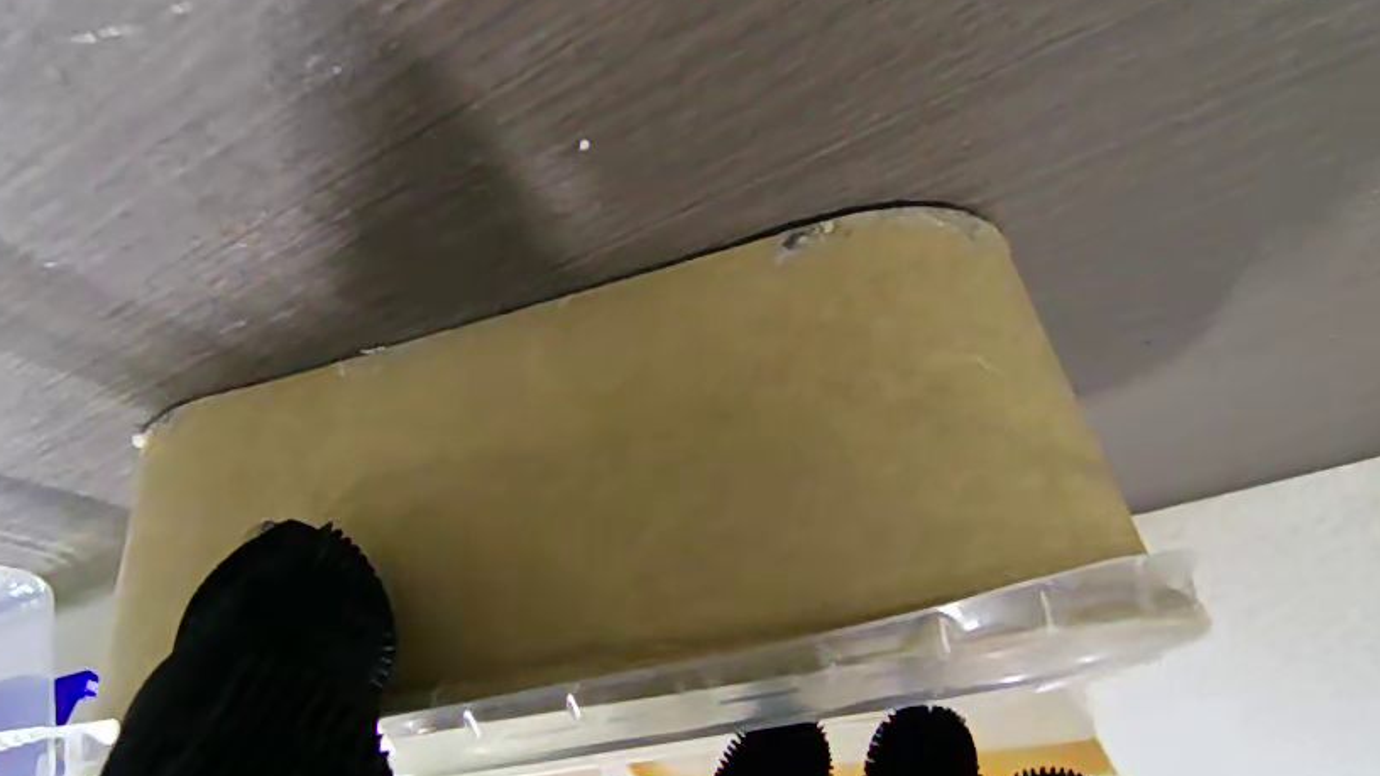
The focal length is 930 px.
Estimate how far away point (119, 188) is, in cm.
9.1
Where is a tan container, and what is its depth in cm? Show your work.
Position in the image: (750, 450)
Endpoints: (543, 305), (634, 666)
Apparent size = √((634 − 543)² + (666 − 305)²) = 372 px
Physical size ≈ 4.1 cm
Depth = focal length × physical size / apparent size = 930 × 4.1 / 372 = 10.2 cm
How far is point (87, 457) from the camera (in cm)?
15.2
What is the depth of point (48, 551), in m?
0.193
